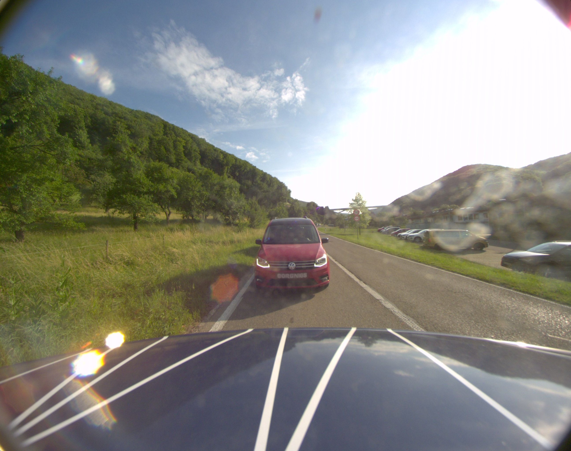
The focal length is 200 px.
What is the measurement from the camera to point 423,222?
6589 centimetres

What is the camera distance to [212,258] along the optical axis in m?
9.18

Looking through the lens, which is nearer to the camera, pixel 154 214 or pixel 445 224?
pixel 154 214

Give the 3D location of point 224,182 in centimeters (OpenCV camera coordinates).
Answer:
(-873, -634, 2805)

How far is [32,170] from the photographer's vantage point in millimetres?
8699

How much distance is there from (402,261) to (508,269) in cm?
667

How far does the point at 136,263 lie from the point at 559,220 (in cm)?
3451

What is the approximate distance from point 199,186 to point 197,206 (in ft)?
9.20

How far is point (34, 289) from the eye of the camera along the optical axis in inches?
196

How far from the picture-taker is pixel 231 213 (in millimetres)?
23680

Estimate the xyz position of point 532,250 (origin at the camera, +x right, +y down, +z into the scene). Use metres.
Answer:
(13.25, 1.21, 10.81)

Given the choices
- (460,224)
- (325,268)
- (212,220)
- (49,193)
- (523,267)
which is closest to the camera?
(325,268)

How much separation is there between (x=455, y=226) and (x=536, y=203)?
25963 millimetres

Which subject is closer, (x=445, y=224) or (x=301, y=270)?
(x=301, y=270)

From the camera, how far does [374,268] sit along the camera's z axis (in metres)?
7.37

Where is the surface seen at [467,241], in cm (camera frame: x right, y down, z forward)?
(1668, 125, 1850)

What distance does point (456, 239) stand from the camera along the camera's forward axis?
1877 centimetres

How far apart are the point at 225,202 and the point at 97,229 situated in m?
13.2

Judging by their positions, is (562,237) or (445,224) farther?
(445,224)

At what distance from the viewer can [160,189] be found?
19.3 m

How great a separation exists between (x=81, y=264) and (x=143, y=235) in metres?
8.68

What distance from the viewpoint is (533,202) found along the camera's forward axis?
23.8 meters

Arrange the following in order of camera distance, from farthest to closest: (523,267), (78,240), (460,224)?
(460,224), (78,240), (523,267)
